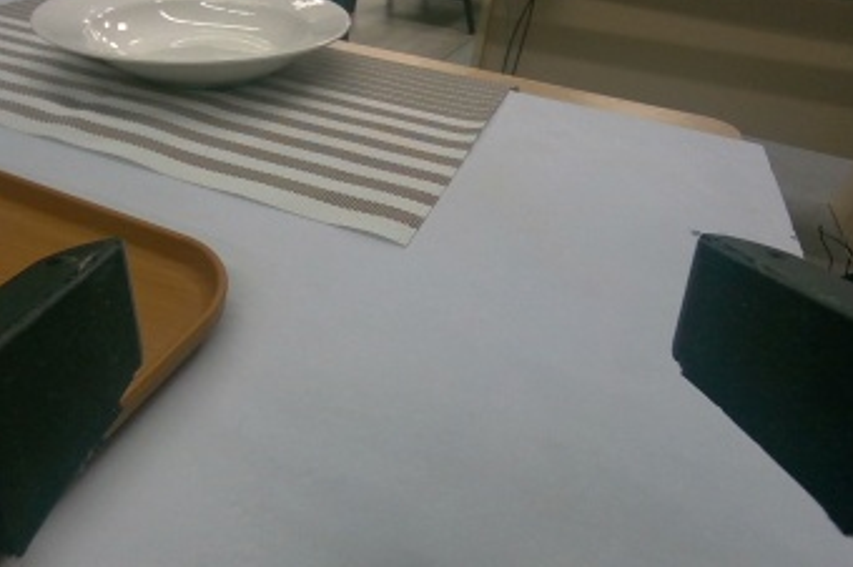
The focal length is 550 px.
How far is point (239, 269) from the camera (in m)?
0.216
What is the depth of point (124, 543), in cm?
13.1
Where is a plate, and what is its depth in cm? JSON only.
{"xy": [186, 23], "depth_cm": 43.3}
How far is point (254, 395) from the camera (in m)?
0.168
